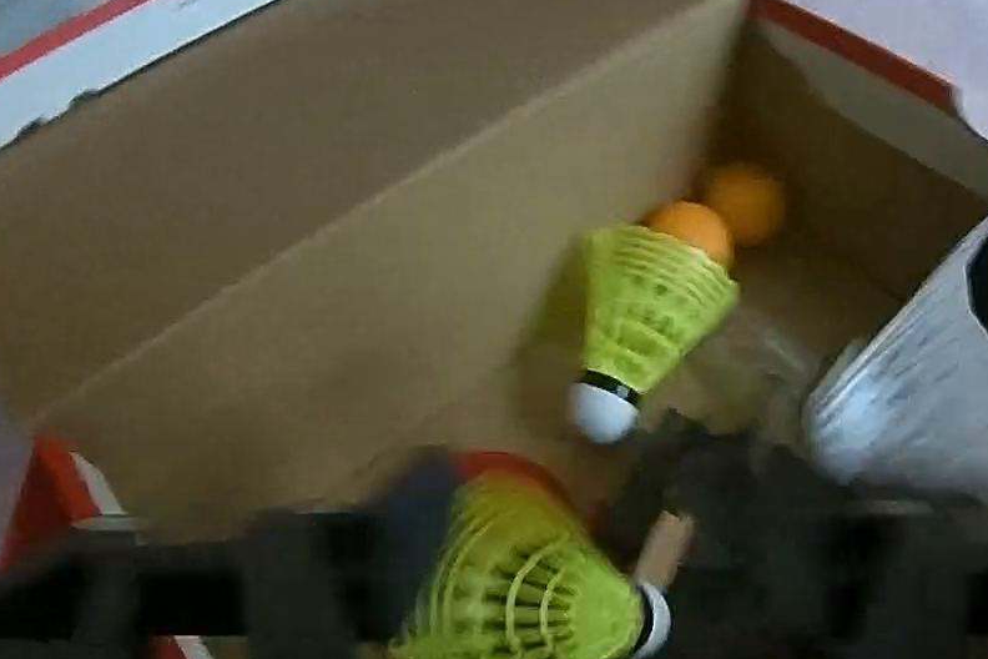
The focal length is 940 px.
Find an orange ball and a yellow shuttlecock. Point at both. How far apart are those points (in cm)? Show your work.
Orange ball: at (687, 224), depth ~ 39.9 cm
Yellow shuttlecock: at (660, 291), depth ~ 37.2 cm
Gap across the image ~ 3.0 cm
Depth gap = 39.9 - 37.2 = 2.7 cm
Total distance = sqrt(gap across the image**2 + depth gap**2) = sqrt(3.0**2 + 2.7**2) = 4.0 cm
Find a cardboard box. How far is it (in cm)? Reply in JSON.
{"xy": [258, 229], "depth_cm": 29.7}
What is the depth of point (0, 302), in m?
0.285
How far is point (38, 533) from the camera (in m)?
0.241
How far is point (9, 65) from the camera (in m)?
0.399
